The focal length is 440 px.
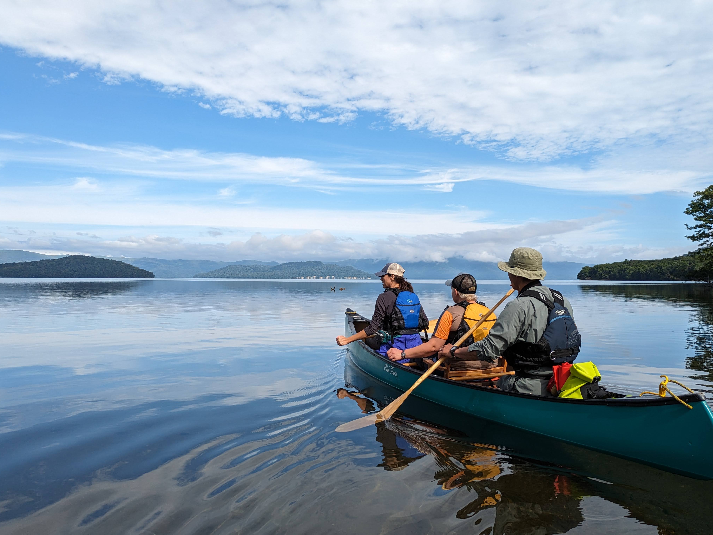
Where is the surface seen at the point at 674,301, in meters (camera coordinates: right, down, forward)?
(26.17, 2.82, 35.38)

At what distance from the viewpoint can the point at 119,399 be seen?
901 centimetres

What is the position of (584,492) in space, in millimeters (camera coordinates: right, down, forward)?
(2471, 2447, 4673)

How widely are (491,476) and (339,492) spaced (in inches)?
71.1

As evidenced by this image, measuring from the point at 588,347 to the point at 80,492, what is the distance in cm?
1432

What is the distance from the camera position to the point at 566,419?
5548 millimetres

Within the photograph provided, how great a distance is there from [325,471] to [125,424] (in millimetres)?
4029

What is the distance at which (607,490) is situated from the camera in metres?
4.71

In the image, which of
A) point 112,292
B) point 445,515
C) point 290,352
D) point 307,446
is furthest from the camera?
point 112,292

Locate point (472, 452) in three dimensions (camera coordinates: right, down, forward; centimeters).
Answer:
(158, 253, 594)

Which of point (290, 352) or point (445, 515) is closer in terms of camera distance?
point (445, 515)

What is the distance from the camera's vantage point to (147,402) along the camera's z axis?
874 cm

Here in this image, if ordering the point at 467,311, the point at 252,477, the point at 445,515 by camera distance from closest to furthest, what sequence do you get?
1. the point at 445,515
2. the point at 252,477
3. the point at 467,311

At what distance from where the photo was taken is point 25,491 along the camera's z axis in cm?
502

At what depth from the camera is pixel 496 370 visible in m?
7.34

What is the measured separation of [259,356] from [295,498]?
9.33m

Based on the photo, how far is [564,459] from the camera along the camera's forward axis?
18.0ft

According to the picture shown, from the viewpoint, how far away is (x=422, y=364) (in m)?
9.00

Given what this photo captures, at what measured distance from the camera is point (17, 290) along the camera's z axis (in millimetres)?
54321

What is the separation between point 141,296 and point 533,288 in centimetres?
4605

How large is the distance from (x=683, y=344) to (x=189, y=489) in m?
16.2

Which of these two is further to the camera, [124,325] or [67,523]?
[124,325]

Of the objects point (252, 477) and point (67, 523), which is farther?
point (252, 477)
